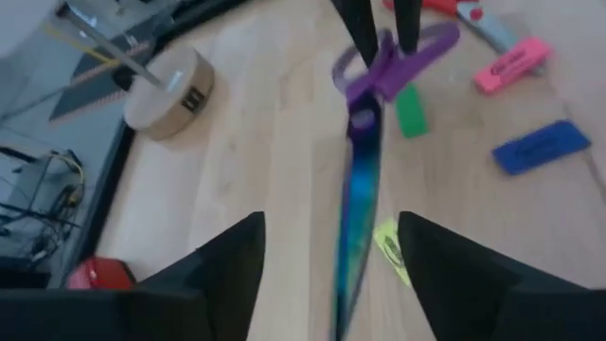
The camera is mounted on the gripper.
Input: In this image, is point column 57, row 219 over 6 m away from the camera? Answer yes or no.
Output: No.
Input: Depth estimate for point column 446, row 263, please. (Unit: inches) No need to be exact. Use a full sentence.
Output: The depth of point column 446, row 263 is 3 in.
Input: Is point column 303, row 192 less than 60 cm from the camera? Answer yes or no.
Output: Yes.
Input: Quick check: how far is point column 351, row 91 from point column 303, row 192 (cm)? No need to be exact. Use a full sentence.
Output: Taking depth into account, point column 351, row 91 and point column 303, row 192 are 13 cm apart.
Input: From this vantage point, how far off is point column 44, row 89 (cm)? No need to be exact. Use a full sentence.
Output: Point column 44, row 89 sits 338 cm from the camera.
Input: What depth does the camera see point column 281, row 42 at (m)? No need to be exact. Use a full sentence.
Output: The distance between the lens and point column 281, row 42 is 0.38 m.
